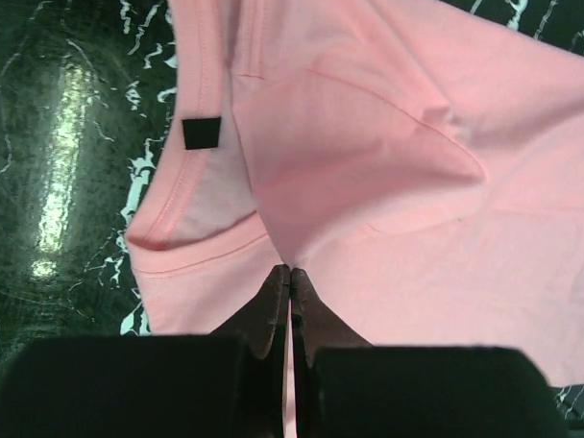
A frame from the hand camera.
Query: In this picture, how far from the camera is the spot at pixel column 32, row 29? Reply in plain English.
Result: From the viewpoint of this photo, the spot at pixel column 32, row 29 is 0.168 metres away.
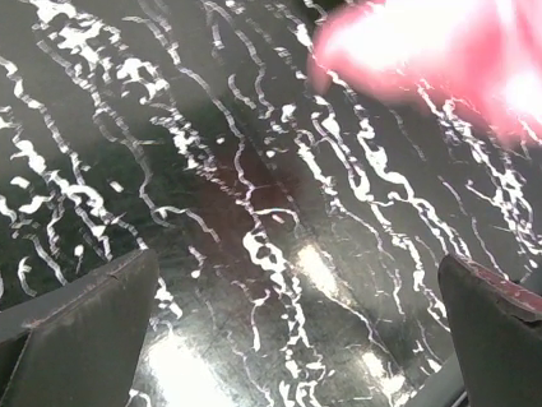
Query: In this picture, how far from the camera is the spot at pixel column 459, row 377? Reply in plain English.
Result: From the viewpoint of this photo, the spot at pixel column 459, row 377 is 0.466 metres away.
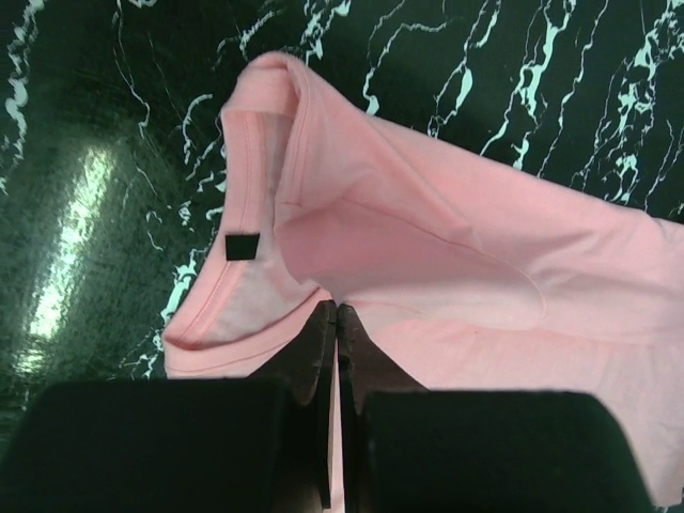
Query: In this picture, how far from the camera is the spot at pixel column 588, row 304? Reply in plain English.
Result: From the viewpoint of this photo, the spot at pixel column 588, row 304 is 0.367 metres away.
